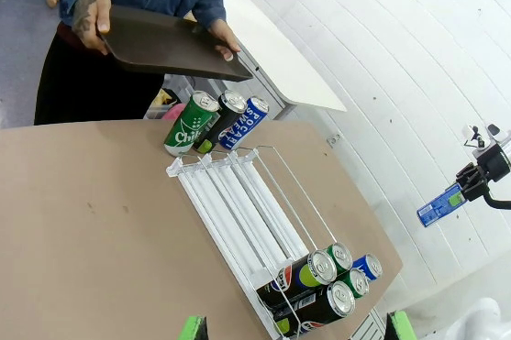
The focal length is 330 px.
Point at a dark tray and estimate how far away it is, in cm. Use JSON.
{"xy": [165, 38], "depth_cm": 62.1}
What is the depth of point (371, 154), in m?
1.967
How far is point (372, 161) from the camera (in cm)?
197.7
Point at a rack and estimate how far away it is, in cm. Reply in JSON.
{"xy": [254, 235], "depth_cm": 63.8}
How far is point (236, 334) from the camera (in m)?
0.508
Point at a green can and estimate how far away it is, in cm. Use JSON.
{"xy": [338, 251], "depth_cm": 53.6}
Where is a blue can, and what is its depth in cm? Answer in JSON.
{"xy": [369, 264], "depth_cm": 58.4}
